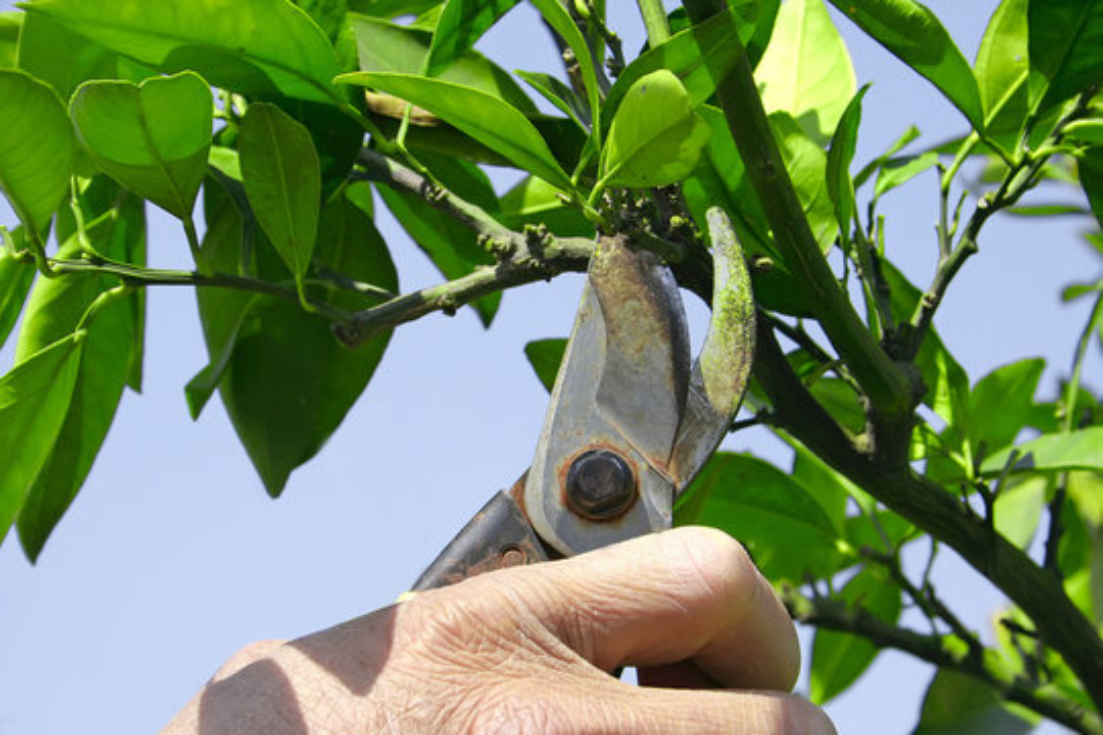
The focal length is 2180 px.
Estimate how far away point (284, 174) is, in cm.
45.7
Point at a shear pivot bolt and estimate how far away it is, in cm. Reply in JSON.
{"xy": [599, 484], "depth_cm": 46.4}
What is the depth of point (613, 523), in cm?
47.2
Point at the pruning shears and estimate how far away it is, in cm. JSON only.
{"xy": [621, 413], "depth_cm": 46.6}
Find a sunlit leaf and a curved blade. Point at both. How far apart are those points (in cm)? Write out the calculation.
Sunlit leaf: at (94, 364), depth ≈ 50.1 cm
Curved blade: at (615, 397), depth ≈ 46.7 cm
Difference across the image ≈ 11.9 cm
Depth difference = 50.1 - 46.7 = 3.4 cm
Distance = √(difference across the image² + depth difference²) = √(11.9² + 3.4²) = 12.4 cm
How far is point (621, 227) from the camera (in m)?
0.44
